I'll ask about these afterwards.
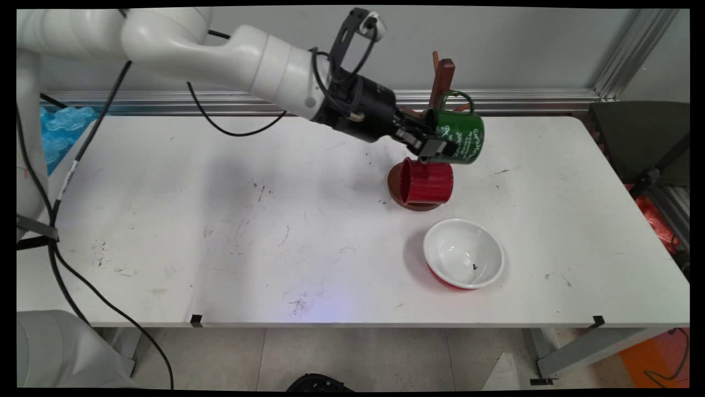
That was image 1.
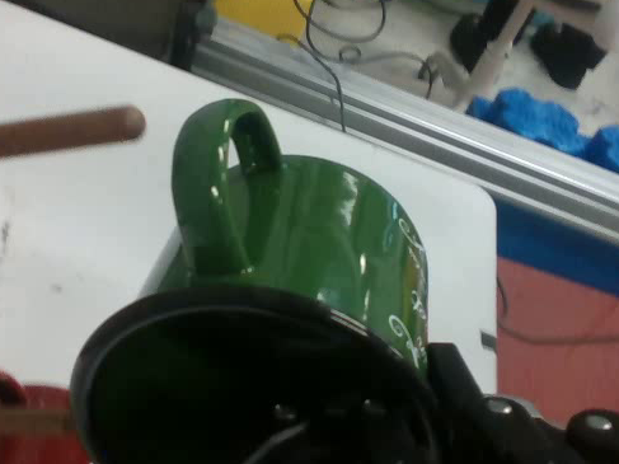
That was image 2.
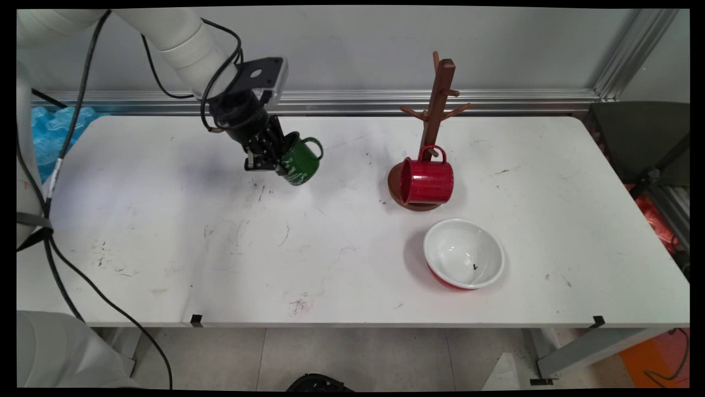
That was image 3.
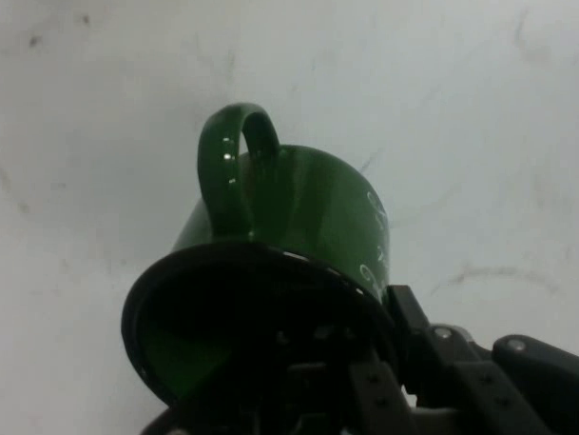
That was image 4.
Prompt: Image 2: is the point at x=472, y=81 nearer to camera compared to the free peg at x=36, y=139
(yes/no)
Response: no

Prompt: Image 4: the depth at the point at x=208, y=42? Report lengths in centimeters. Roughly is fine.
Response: The distance between the camera and the point at x=208, y=42 comes out to 35 centimeters.

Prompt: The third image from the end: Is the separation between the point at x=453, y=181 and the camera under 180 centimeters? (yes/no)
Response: yes

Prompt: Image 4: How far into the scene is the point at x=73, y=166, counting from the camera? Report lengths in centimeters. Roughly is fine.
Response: The camera sees the point at x=73, y=166 at a depth of 35 centimeters.

